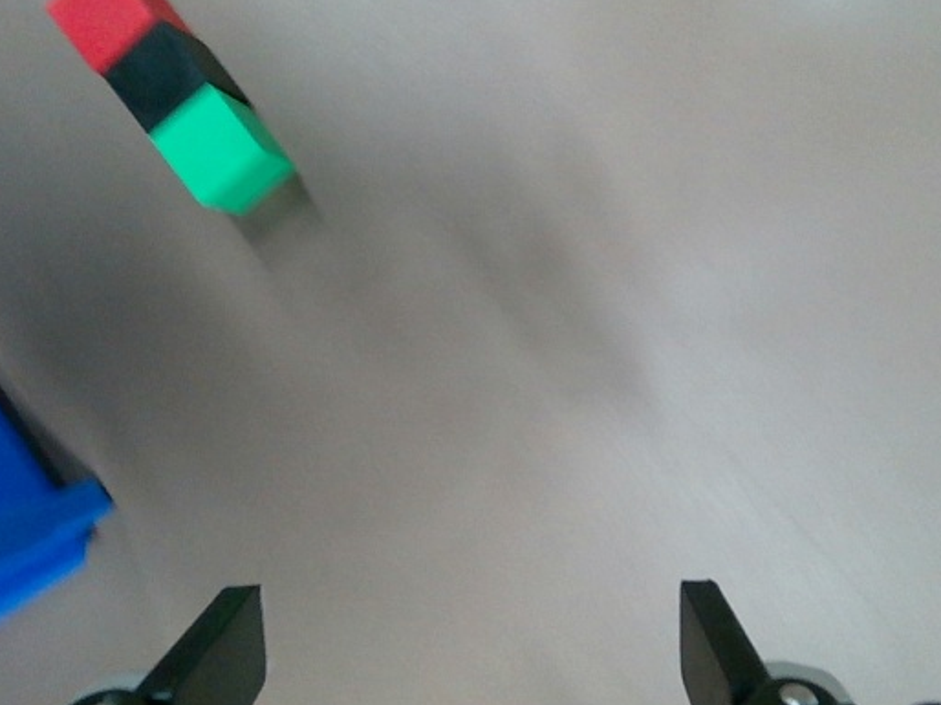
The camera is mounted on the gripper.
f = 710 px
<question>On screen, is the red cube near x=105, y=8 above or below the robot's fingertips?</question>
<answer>above</answer>
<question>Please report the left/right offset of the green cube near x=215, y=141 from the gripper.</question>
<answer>left by 11.2 cm</answer>
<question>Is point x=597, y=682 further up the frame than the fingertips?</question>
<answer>no</answer>
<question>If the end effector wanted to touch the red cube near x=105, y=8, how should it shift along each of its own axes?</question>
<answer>left by 15.9 cm, up by 17.9 cm, forward by 14.9 cm</answer>
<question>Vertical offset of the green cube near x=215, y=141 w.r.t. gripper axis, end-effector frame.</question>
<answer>up by 12.4 cm</answer>
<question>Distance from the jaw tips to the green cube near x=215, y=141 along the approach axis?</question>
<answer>14.1 cm</answer>
